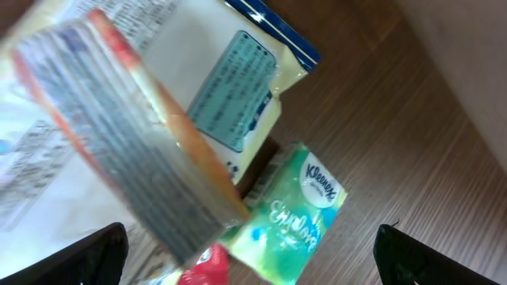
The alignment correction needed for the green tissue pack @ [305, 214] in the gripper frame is 3 cm right and 3 cm down.
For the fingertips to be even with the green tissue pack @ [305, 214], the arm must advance 5 cm.
